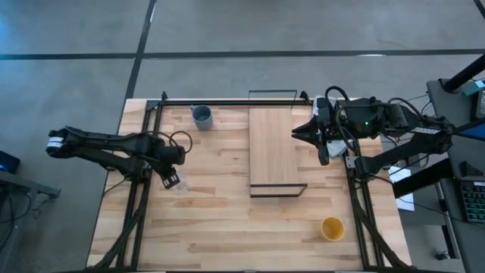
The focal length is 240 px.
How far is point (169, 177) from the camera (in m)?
0.843
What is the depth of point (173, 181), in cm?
83.5
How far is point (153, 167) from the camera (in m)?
0.815
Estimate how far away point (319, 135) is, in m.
0.634
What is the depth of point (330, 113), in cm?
57.1
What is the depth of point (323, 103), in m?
0.655
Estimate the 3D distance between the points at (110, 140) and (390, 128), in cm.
73.5
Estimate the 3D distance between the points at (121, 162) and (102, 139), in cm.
20.5
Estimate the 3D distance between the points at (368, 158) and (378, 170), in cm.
5.5
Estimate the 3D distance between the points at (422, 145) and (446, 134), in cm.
10.5
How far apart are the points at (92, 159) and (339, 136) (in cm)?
77.1
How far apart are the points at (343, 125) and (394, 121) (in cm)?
10.9
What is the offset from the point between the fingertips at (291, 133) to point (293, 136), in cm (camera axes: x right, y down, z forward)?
0.4, 0.9, -1.0
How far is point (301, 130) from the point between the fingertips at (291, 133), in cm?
2.8
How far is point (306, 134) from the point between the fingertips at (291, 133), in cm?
4.9
